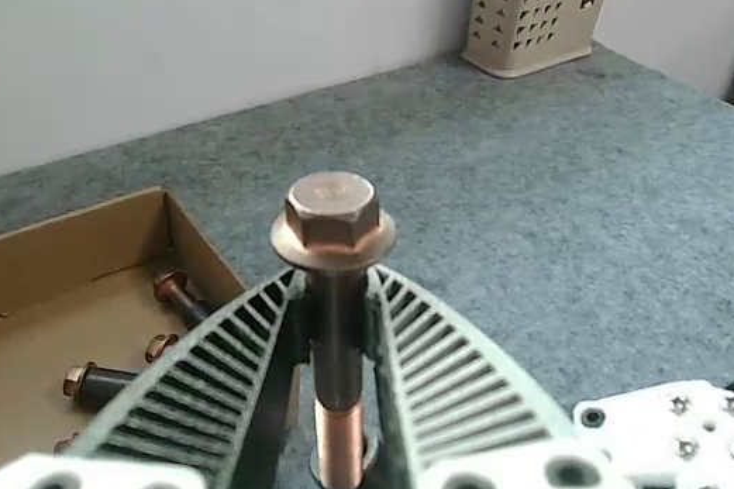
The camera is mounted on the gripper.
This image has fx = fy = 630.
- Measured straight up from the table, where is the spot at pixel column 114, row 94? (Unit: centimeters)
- About 4.1 centimeters
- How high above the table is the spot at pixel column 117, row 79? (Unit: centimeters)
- About 5.2 centimeters
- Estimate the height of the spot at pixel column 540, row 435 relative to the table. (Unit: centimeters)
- About 20.6 centimeters
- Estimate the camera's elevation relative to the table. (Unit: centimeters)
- About 28.0 centimeters
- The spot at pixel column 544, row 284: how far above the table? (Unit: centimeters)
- About 0.0 centimeters
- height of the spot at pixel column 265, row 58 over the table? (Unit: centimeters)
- About 4.3 centimeters
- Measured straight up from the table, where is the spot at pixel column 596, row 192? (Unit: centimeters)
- About 0.0 centimeters
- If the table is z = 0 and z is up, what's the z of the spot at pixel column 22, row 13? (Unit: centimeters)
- About 11.2 centimeters
